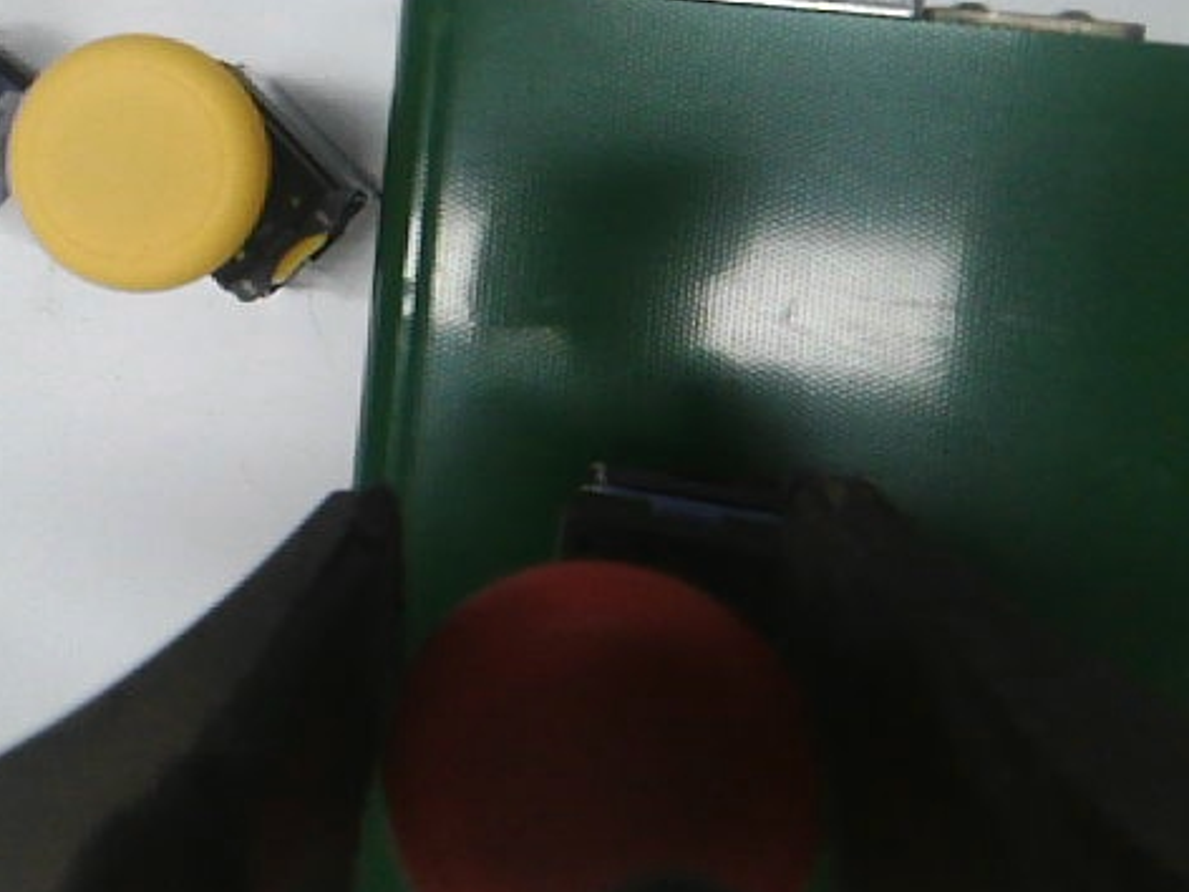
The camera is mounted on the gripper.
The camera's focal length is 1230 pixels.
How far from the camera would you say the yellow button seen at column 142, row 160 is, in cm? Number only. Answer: 18.5
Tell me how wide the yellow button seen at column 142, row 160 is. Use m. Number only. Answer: 0.039
